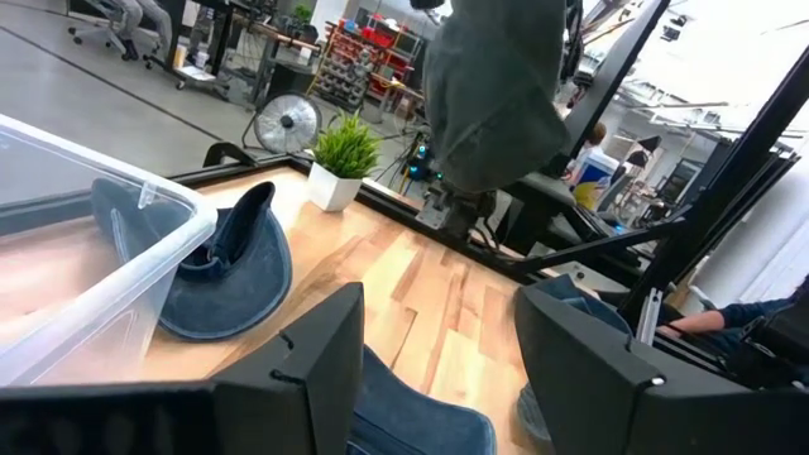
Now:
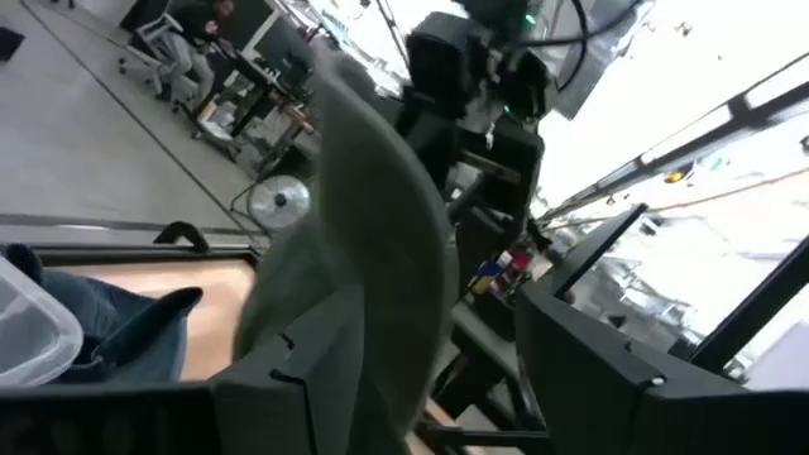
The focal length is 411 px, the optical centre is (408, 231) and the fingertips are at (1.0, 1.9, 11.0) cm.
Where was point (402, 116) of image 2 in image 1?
out of view
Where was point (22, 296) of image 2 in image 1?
[147, 184]
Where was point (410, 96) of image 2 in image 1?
out of view
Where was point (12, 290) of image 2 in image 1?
[136, 183]
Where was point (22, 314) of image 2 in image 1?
[151, 204]
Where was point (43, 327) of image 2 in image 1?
[176, 212]
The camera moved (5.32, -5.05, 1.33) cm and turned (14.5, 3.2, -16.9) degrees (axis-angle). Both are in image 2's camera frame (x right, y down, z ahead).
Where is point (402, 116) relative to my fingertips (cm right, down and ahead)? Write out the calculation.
In image 1: out of view, so can't triangulate
Estimated depth ~ 27.2 cm
Right of the camera = (x - centre x) * depth / focal length = (402 - 408) * 27.2 / 411 = -0.4 cm
Down from the camera = (y - centre y) * depth / focal length = (116 - 231) * 27.2 / 411 = -7.6 cm
Offset = (right, down, depth) - fingertips = (-0.4, -7.6, 27.2) - (1.0, 1.9, 11.0) = (-1.4, -9.5, 16.2) cm
Between the fingers? no
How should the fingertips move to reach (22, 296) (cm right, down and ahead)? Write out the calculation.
In image 1: (147, 184)
Lens distortion: small
Corrected for the turn = (147, 184) rotated by (-14.5, -3.2, 16.9) degrees = (130, 208)
Parallax in x = 130 - 22 = 108 px
Pixels from centre = 130 - 408 = -278 px
Depth = (focal length * move right - pixels from centre * move ahead) / parallax = (411 * 5.32 - (-278) * 1.33) / 108 = (2186.52 - (-369.74)) / 108 = 2556.26 / 108 = 23.7 cm
Right of the camera ~ -22.6 cm
Down from the camera ~ 3.8 cm
Offset = (right, down, depth) - fingertips = (-22.6, 3.8, 23.7) - (1.0, 1.9, 11.0) = (-23.6, 1.9, 12.7) cm
Between the fingers? no
